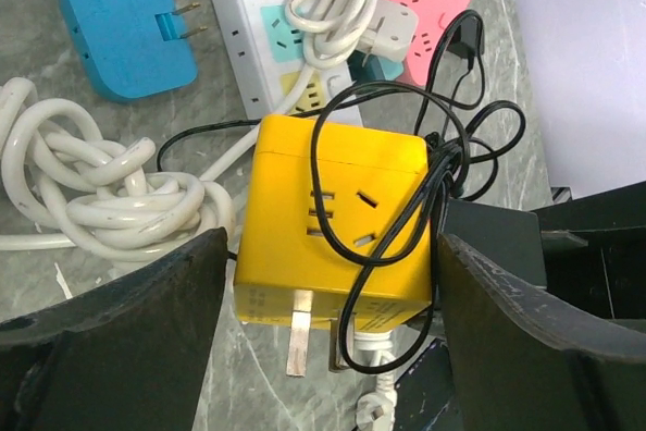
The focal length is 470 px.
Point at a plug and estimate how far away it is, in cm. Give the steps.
Location: (123, 17)
Endpoints: (74, 45), (181, 14)
Span in pixels = sqrt((181 - 74)^2 + (45 - 14)^2) = 111 px
Actual span ≈ 5.8 cm
Distance = focal length * actual span / span in pixels = 470 * 5.8 / 111 = 24.6 cm
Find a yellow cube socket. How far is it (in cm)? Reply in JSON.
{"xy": [373, 164], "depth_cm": 15.4}
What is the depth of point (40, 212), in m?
0.183
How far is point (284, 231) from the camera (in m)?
0.139
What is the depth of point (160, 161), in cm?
26.6
